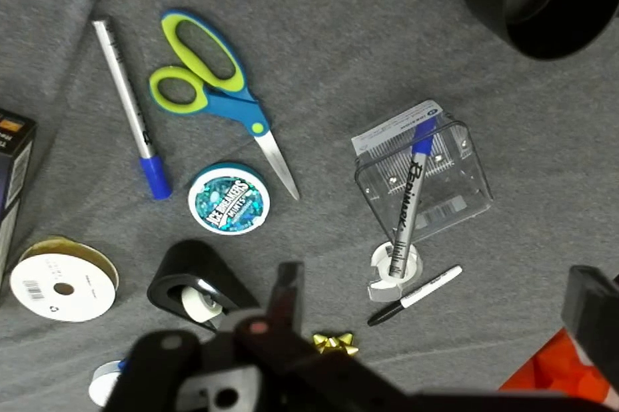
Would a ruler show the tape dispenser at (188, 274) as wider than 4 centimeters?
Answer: yes
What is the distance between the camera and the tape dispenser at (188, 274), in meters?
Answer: 0.475 meters or so.
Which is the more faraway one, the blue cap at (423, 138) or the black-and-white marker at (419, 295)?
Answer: It would be the black-and-white marker.
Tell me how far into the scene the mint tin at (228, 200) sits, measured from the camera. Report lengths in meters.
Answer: About 0.479 meters from the camera.
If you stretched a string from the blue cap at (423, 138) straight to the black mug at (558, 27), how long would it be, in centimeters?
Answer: Best guess: 13.5 centimeters.
